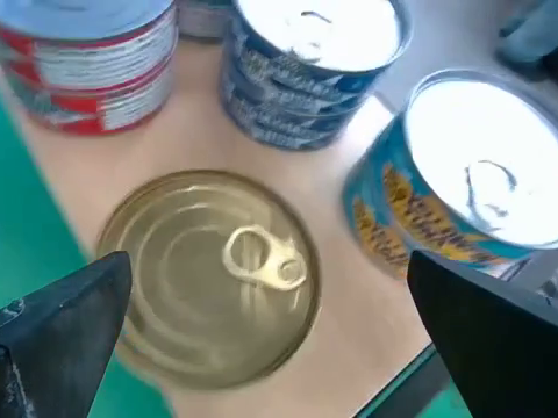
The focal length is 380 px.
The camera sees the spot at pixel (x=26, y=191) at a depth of 30.8 cm.
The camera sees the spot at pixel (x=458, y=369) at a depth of 9.2 cm.
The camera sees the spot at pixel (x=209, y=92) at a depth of 21.7 cm.
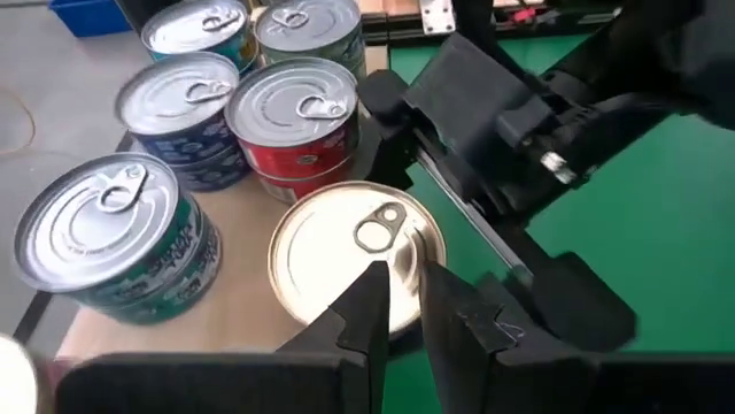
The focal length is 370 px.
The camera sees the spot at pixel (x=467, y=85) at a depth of 14.3 cm.
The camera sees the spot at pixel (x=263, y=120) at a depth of 23.0 cm.
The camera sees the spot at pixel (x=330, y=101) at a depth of 23.4 cm.
